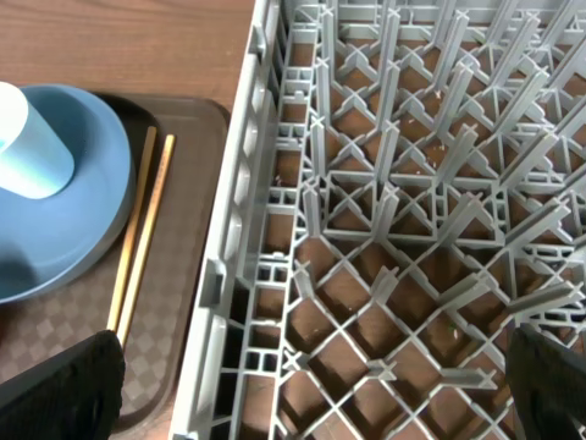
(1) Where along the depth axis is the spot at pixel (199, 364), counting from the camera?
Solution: The camera is 21.8 cm from the spot at pixel (199, 364).
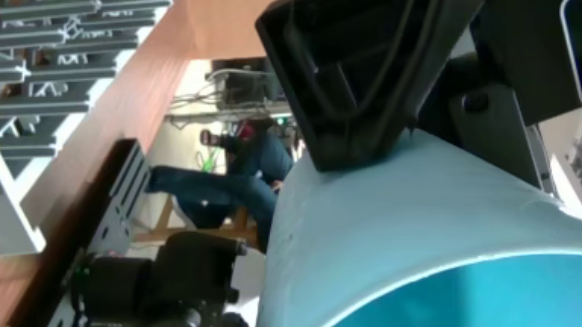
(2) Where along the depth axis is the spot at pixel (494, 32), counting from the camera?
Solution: The camera is 17.3 cm from the spot at pixel (494, 32).
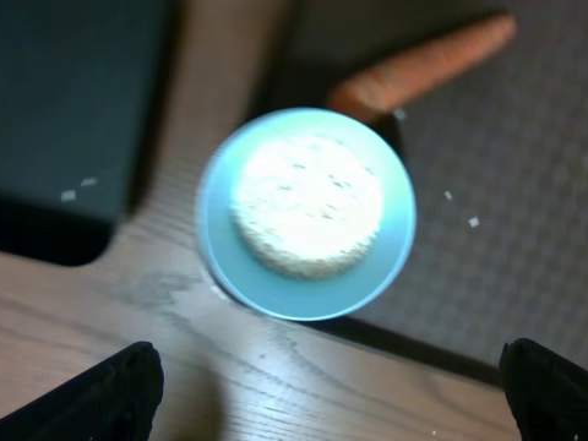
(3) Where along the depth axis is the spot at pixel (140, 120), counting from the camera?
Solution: The camera is 25.4 cm from the spot at pixel (140, 120).
